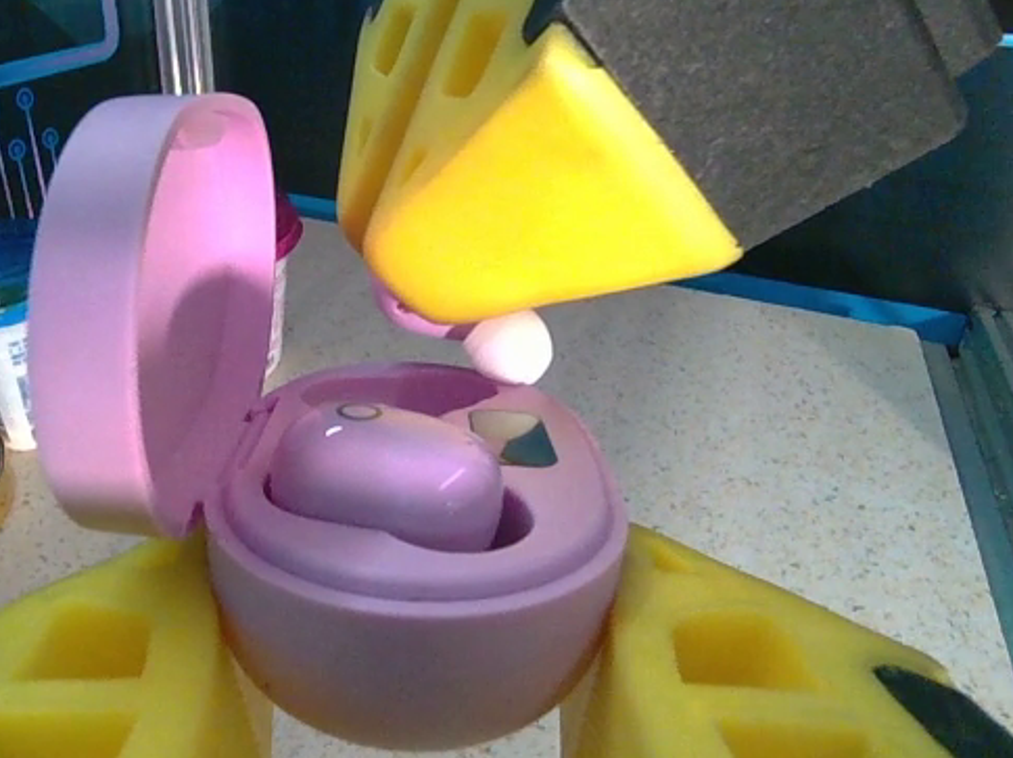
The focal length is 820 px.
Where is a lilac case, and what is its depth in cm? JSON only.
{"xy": [389, 642], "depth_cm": 6.0}
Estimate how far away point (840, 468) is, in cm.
45.7
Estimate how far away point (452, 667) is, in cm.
6.1
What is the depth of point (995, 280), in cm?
62.5
